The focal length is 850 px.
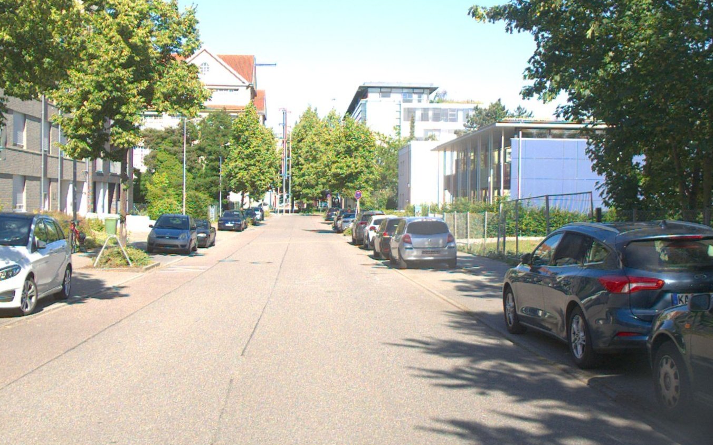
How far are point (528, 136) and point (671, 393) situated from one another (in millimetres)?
54421

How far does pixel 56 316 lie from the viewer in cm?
1346

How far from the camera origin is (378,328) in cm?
1212

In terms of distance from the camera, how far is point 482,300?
1598 cm

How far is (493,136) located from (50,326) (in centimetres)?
4948

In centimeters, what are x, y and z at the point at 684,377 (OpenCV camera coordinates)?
(251, 113, 663)

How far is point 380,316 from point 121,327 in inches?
157

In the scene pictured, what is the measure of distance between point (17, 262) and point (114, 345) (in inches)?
144

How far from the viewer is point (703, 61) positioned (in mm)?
15276

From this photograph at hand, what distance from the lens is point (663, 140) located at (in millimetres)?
17399

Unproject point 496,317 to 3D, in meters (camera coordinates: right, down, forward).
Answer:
(2.20, 1.42, 13.48)

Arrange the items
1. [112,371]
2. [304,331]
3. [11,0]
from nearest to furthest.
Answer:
[112,371], [11,0], [304,331]

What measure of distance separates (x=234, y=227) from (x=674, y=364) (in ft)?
183

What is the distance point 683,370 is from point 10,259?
33.2 feet

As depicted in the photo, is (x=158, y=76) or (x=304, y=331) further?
(x=158, y=76)

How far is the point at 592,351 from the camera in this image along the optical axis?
8875 millimetres

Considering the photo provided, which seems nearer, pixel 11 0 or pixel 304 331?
pixel 11 0

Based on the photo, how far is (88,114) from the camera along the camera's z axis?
74.1ft

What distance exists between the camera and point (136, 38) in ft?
75.1

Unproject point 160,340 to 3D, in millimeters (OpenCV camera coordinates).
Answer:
(-2479, 1427, 10732)

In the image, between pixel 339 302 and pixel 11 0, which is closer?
pixel 11 0

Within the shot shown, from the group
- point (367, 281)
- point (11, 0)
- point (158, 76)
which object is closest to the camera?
point (11, 0)

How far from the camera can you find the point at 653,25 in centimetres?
1495
